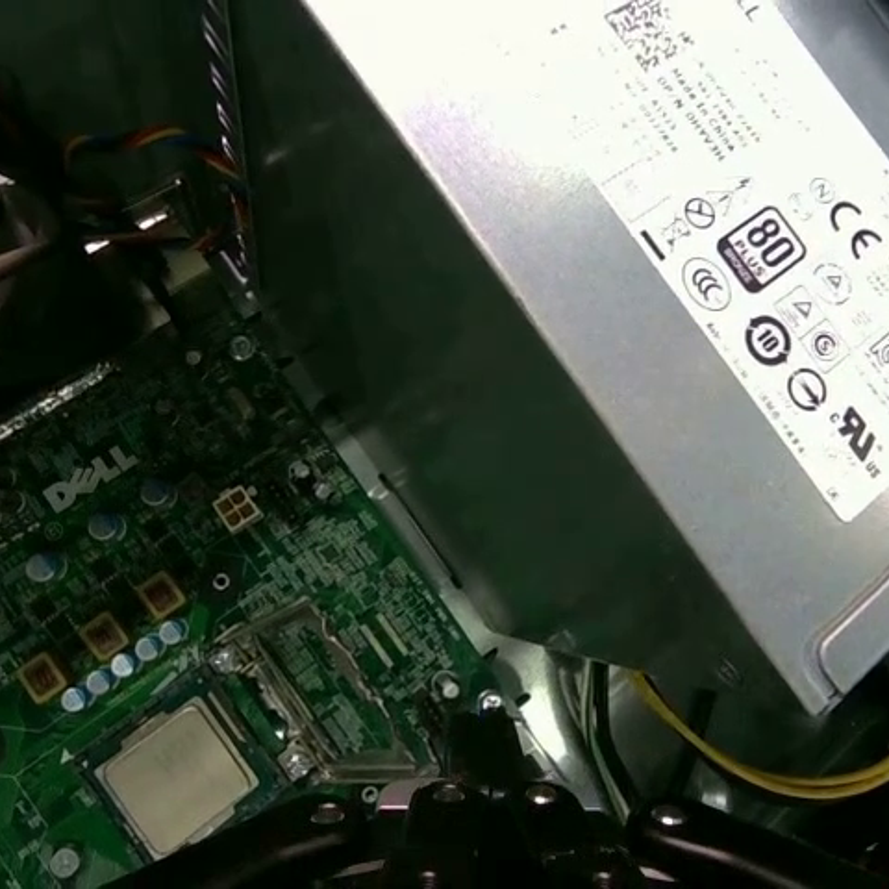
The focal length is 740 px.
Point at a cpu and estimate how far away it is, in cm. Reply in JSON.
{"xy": [178, 775], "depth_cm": 19.8}
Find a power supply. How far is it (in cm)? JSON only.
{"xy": [678, 280], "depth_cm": 9.6}
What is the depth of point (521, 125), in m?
0.095
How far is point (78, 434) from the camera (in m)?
0.213
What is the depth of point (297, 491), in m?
0.222
